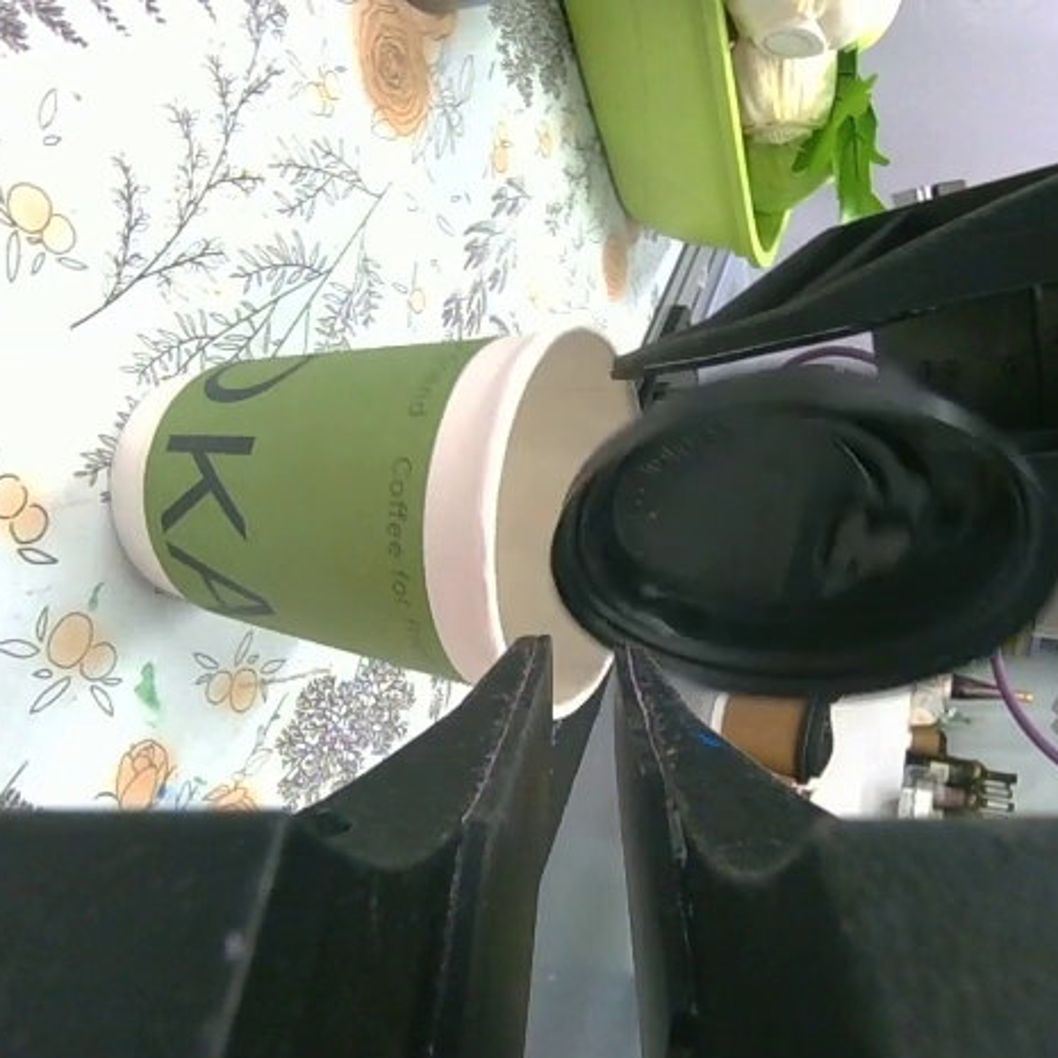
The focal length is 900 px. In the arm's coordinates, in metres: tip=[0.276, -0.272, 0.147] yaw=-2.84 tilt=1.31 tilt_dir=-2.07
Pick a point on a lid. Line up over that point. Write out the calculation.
Lid: at (806, 529)
Spot straight below the gripper: (32, 604)
Error right in the picture ≈ 0.033 m
Error up in the picture ≈ 0.021 m
Picture right, in the arm's axes = (cos(yaw), sin(yaw)) = (cos(-2.84), sin(-2.84)) = (-0.955, -0.297)
Picture up, in the arm's axes = (-sin(yaw), cos(yaw)) = (0.297, -0.955)
Move = error right × picture right + error up × picture up = 0.033 × (-0.955, -0.297) + 0.021 × (0.297, -0.955) = (-0.025, -0.030) m
New position = tip + move = (0.276, -0.272) + (-0.025, -0.030) = (0.251, -0.302) m
Length of the move = √((-0.025)² + (-0.030)²) = 0.039 m
Lined up before moving (within 0.02 m)? 0.039 ≥ 0.02, so no
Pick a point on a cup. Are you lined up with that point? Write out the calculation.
Cup: at (362, 499)
Spot straight below the gripper: (32, 604)
Error right in the picture ≈ 0.007 m
Error up in the picture ≈ 0.026 m
Picture right, in the arm's axes = (cos(yaw), sin(yaw)) = (cos(-2.84), sin(-2.84)) = (-0.955, -0.297)
Picture up, in the arm's axes = (-sin(yaw), cos(yaw)) = (0.297, -0.955)
Move = error right × picture right + error up × picture up = 0.007 × (-0.955, -0.297) + 0.026 × (0.297, -0.955) = (0.001, -0.027) m
New position = tip + move = (0.276, -0.272) + (0.001, -0.027) = (0.277, -0.299) m
Length of the move = √(0.001² + (-0.027)²) = 0.027 m
Lined up (within 0.02 m)? 0.027 ≥ 0.02, so no
